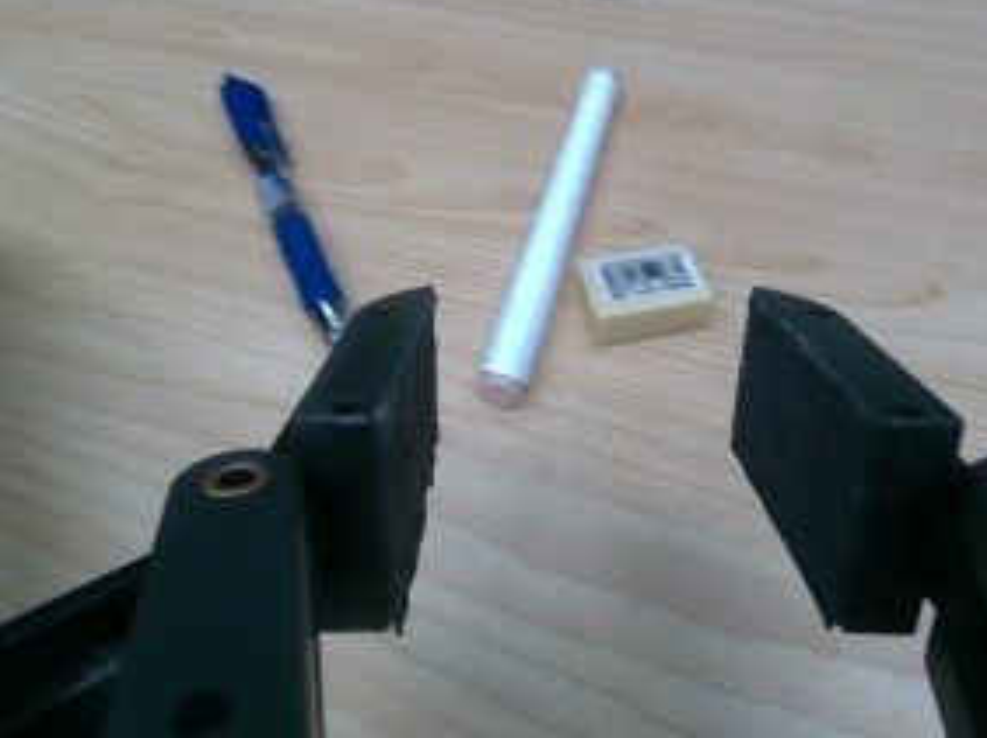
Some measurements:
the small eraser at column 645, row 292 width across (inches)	0.9
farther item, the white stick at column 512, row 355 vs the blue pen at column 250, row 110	blue pen
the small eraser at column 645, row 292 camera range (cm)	19.8
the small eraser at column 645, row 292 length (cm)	3.3
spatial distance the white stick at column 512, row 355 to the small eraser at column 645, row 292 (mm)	39
